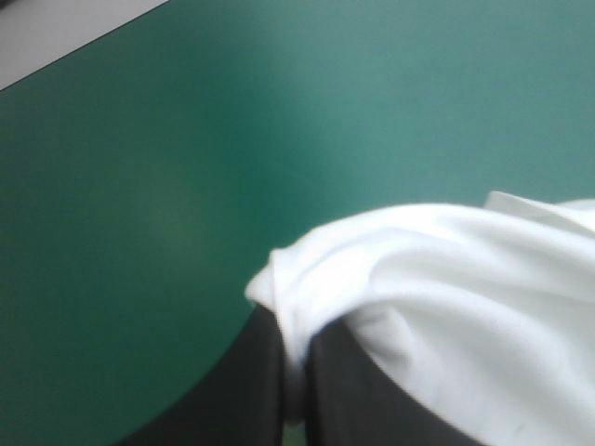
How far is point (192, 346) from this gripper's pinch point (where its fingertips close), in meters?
0.233

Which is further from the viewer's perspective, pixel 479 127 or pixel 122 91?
pixel 122 91

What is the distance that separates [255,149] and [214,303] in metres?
0.123

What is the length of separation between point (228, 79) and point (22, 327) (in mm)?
264

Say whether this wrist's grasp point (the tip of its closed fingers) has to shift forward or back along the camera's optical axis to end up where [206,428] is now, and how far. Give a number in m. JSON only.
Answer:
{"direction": "back", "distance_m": 0.058}

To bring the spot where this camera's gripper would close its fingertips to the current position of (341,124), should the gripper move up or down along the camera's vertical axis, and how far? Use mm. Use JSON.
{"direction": "up", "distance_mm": 90}

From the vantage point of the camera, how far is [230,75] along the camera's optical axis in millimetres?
396

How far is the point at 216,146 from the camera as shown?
0.377 meters

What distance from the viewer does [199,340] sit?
1.078ft

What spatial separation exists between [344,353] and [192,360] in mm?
268

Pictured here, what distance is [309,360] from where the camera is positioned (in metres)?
0.088

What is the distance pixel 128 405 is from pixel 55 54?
34.7 centimetres

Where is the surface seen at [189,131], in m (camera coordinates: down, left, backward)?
(-0.058, 0.088, -0.389)

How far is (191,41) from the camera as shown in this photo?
42.0 centimetres

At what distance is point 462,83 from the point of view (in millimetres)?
333

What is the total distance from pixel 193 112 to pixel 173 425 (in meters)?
0.355

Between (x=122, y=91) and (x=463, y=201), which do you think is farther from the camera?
(x=122, y=91)

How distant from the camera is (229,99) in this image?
1.273 feet

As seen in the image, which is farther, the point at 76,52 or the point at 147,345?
the point at 76,52

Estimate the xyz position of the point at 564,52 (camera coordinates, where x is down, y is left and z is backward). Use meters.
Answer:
(-0.101, -0.185, -0.318)

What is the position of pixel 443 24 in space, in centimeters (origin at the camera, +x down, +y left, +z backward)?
(-13.3, -11.4, -35.1)

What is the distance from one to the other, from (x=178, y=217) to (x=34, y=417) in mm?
181

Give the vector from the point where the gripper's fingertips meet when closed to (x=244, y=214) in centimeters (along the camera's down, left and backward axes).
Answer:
(-2.1, 4.0, -23.0)

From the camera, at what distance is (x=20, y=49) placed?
485 mm

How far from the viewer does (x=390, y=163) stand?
32.9 cm
